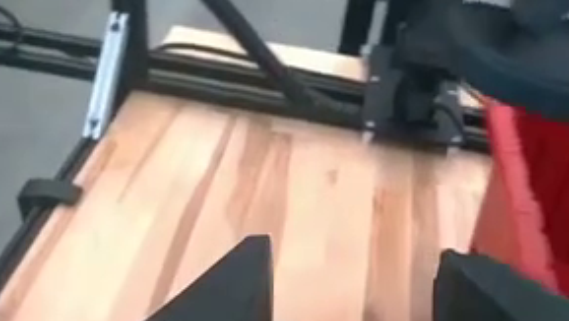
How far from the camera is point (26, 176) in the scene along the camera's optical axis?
1860mm

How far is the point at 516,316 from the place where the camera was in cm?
7.4

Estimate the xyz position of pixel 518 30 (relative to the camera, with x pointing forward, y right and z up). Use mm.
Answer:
(321, 119, 66)

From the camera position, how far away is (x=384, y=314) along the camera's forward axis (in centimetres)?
59.2

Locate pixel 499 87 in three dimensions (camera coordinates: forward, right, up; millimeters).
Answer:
(311, 105, 36)

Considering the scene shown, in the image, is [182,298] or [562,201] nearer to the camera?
[182,298]

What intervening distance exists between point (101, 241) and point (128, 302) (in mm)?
80

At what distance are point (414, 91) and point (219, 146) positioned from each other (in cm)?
24.7

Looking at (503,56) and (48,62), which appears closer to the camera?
(503,56)

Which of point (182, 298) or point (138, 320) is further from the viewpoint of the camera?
point (138, 320)

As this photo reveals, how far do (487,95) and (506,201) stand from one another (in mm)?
138

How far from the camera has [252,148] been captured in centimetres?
75.9

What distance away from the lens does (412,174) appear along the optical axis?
0.75m

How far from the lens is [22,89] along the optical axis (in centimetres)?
220.0

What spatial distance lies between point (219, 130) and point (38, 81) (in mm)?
1680

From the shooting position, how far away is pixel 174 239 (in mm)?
635

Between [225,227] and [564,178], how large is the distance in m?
0.33

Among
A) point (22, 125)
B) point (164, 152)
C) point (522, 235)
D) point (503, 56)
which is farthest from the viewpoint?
point (22, 125)

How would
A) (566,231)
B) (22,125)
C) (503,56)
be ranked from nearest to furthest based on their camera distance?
1. (503,56)
2. (566,231)
3. (22,125)

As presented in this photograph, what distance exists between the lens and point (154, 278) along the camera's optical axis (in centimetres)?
59.3

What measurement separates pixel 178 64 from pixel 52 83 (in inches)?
60.95

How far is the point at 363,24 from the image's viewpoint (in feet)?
5.51

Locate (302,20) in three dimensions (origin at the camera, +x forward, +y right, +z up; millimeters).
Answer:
(2824, 80, 621)
